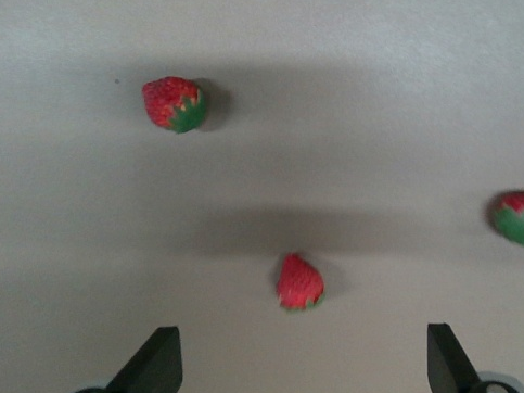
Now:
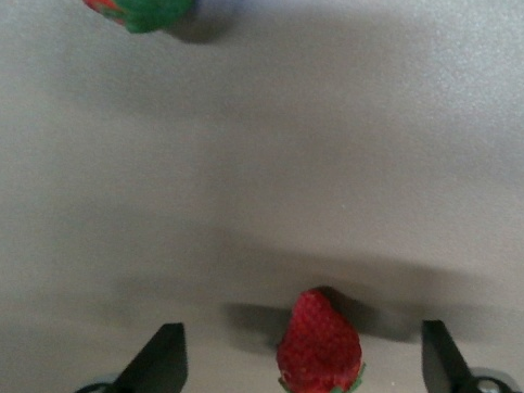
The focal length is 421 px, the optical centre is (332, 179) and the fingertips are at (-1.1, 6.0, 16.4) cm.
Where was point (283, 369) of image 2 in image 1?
[282, 295]
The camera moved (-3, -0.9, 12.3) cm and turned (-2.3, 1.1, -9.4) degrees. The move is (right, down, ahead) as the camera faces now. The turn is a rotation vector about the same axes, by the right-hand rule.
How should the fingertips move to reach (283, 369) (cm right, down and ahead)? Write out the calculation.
Same point in image 1: (282, 295)
Lens distortion: small
Without the rotation = (282, 295) rotated by (2.3, -1.1, 9.4) degrees = (258, 267)
Disparity in y = 267 − 369 = -102 px
Pixels from centre = 267 − 179 = 88 px
Depth = (focal length × move down − pixels from centre × move ahead) ÷ disparity = (421 × (-0.9) − 88 × 12.3) ÷ (-102) = (-378.9 − 1082.4) ÷ (-102) = -1461.3 ÷ (-102) = 14.3 cm
Right of the camera = (x − centre x) × depth ÷ focal length = (283 − 332) × 14.3 ÷ 421 = -1.7 cm
Down from the camera = (y − centre y) × depth ÷ focal length = (369 − 179) × 14.3 ÷ 421 = 6.5 cm
From the fingertips = (right, down, depth) − fingertips = (-1.7, 6.5, 14.3) − (-1.1, 6.0, 16.4) = (-0.6, 0.5, -2.1) cm
Between the fingers? yes
